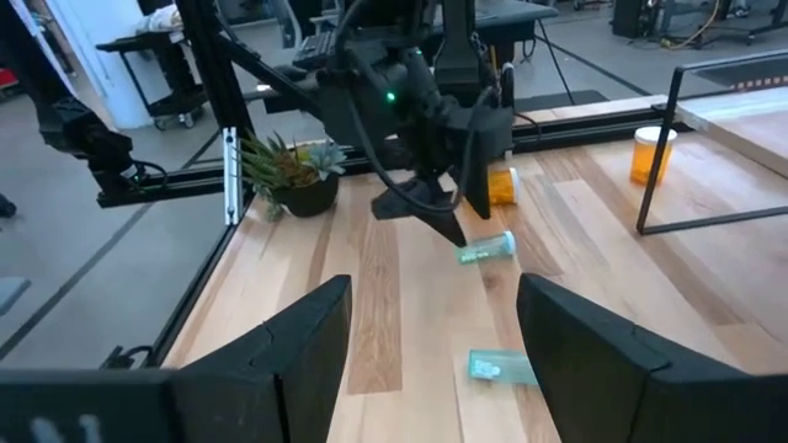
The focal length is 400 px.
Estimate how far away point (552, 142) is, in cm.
64.4
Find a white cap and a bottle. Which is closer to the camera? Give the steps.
White cap: pixel (647, 134), depth: about 50.6 cm
Bottle: pixel (496, 246), depth: about 44.0 cm
Depths: 44.0 < 50.6
Closer to the camera: bottle
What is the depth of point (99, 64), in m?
3.439
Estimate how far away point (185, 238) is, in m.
2.127
